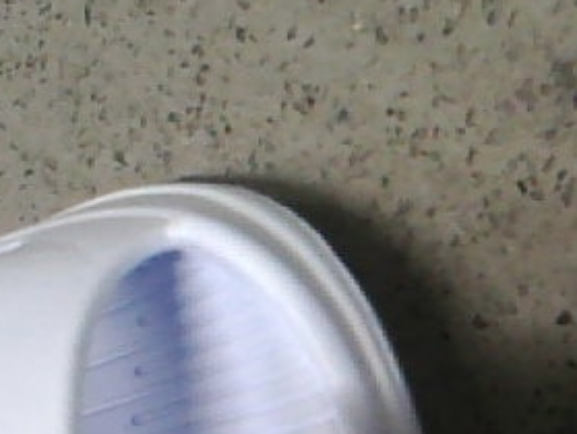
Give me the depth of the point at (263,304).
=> Approximately 15.5 centimeters.
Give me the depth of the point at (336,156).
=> Approximately 18.3 centimeters.
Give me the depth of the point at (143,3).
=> Approximately 21.8 centimeters.
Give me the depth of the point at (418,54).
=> Approximately 17.6 centimeters.
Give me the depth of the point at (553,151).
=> Approximately 15.7 centimeters.
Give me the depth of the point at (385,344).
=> Approximately 14.4 centimeters.
